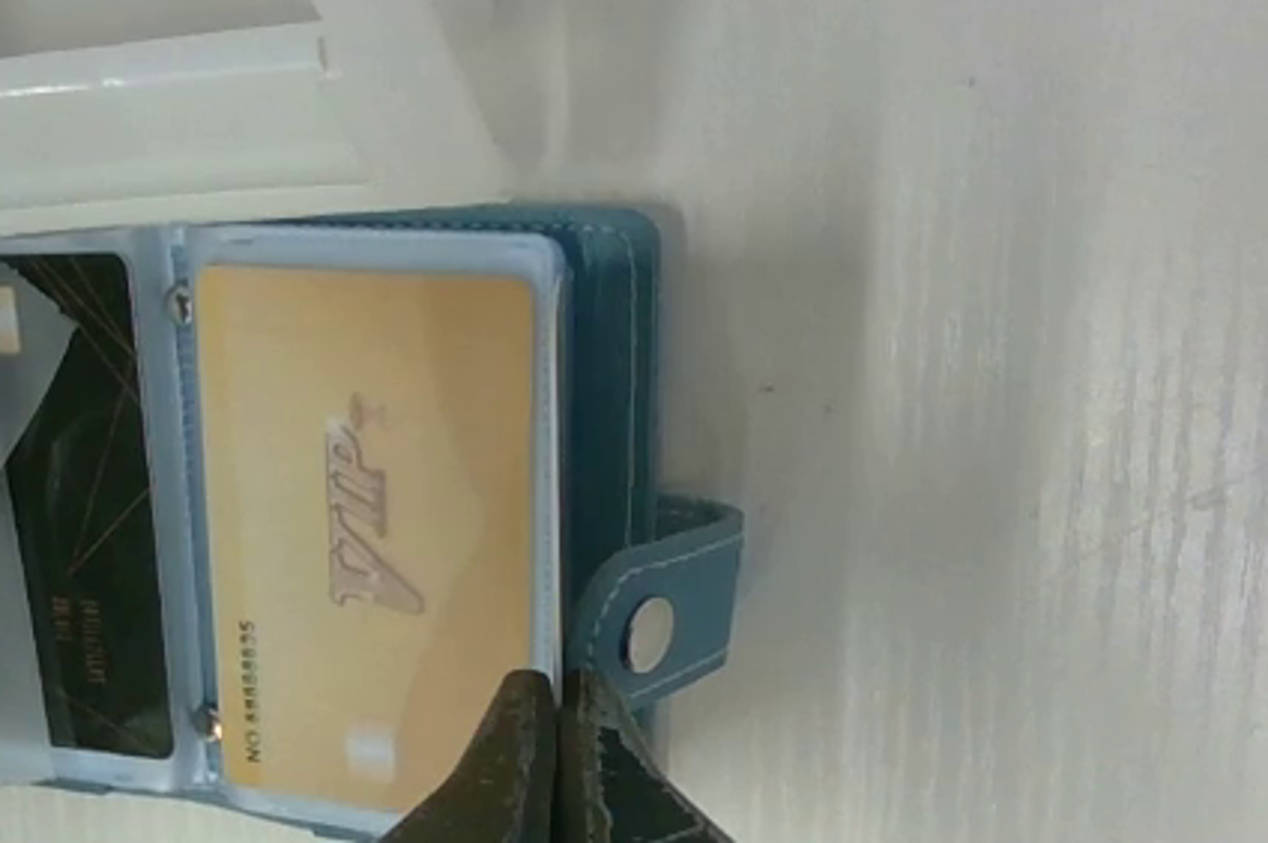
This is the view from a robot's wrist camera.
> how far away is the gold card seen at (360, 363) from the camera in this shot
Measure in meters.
0.192
